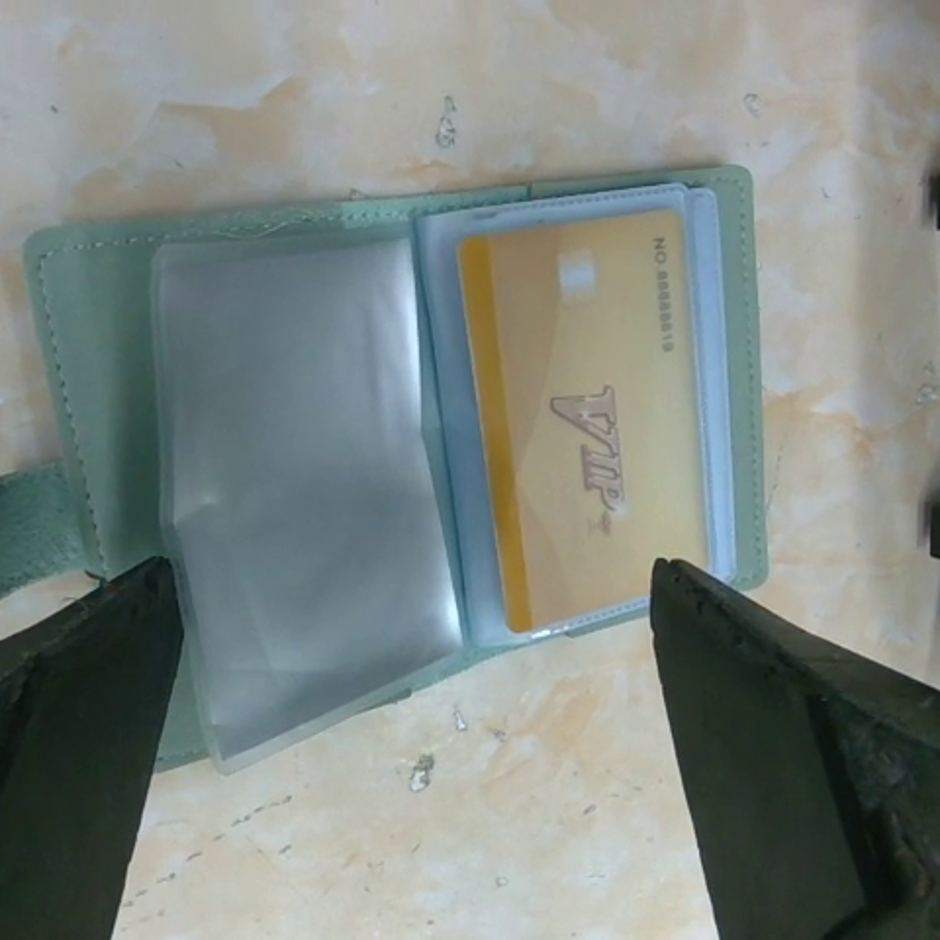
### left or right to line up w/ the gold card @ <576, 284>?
right

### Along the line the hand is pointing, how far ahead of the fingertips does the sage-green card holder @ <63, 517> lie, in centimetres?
about 1.6 cm

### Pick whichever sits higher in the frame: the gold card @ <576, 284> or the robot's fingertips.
the gold card @ <576, 284>

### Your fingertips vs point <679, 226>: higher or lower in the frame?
lower

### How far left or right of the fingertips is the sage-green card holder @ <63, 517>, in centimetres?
left: 6.8 cm

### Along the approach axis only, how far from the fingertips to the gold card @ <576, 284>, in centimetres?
about 6.4 cm

